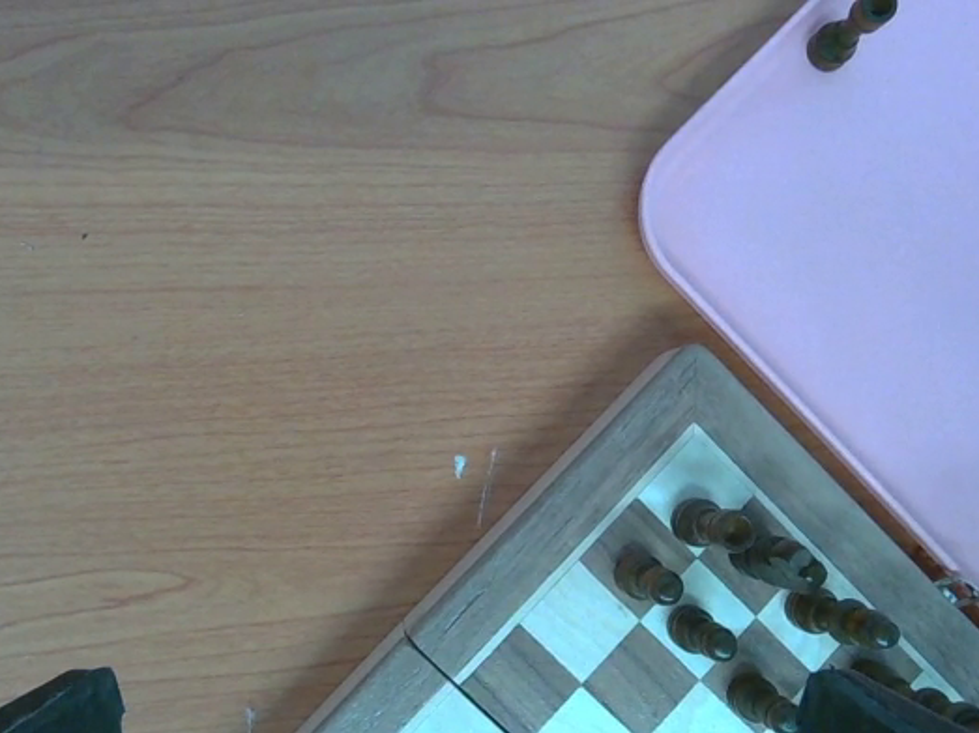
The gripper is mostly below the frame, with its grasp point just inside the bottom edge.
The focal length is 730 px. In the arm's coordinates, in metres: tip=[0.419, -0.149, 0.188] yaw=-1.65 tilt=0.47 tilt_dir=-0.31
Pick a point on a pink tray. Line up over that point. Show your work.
Pink tray: at (860, 215)
Spot straight below the gripper: (404, 559)
Gap right in the image ~ 0.177 m
Gap up in the image ~ 0.133 m
Image right, in the arm's axes = (cos(yaw), sin(yaw)) = (cos(-1.65), sin(-1.65)) = (-0.079, -0.997)
Image up, in the arm's axes = (-sin(yaw), cos(yaw)) = (0.997, -0.079)
Move = gap right * image right + gap up * image up = 0.177 * (-0.079, -0.997) + 0.133 * (0.997, -0.079) = (0.119, -0.187) m
Goal = tip + move = (0.419, -0.149) + (0.119, -0.187) = (0.538, -0.336) m
Length of the move = sqrt(0.119**2 + (-0.187)**2) = 0.222 m
Lined up already (within 0.02 m)? 0.222 >= 0.02, so no
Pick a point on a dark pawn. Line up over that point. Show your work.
Dark pawn: at (697, 634)
Spot straight below the gripper: (404, 559)
Gap right in the image ~ 0.093 m
Gap up in the image ~ -0.020 m
Image right, in the arm's axes = (cos(yaw), sin(yaw)) = (cos(-1.65), sin(-1.65)) = (-0.079, -0.997)
Image up, in the arm's axes = (-sin(yaw), cos(yaw)) = (0.997, -0.079)
Move = gap right * image right + gap up * image up = 0.093 * (-0.079, -0.997) + (-0.020) * (0.997, -0.079) = (-0.027, -0.091) m
Goal = tip + move = (0.419, -0.149) + (-0.027, -0.091) = (0.392, -0.240) m
Length of the move = sqrt((-0.027)**2 + (-0.091)**2) = 0.095 m
Lined up already (within 0.02 m)? 0.095 >= 0.02, so no
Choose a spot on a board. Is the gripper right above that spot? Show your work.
Board: at (530, 730)
Spot straight below the gripper: (404, 559)
Gap right in the image ~ 0.042 m
Gap up in the image ~ -0.055 m
Image right, in the arm's axes = (cos(yaw), sin(yaw)) = (cos(-1.65), sin(-1.65)) = (-0.079, -0.997)
Image up, in the arm's axes = (-sin(yaw), cos(yaw)) = (0.997, -0.079)
Move = gap right * image right + gap up * image up = 0.042 * (-0.079, -0.997) + (-0.055) * (0.997, -0.079) = (-0.058, -0.038) m
Goal = tip + move = (0.419, -0.149) + (-0.058, -0.038) = (0.361, -0.187) m
Length of the move = sqrt((-0.058)**2 + (-0.038)**2) = 0.069 m
Lined up (within 0.02 m)? 0.069 >= 0.02, so no
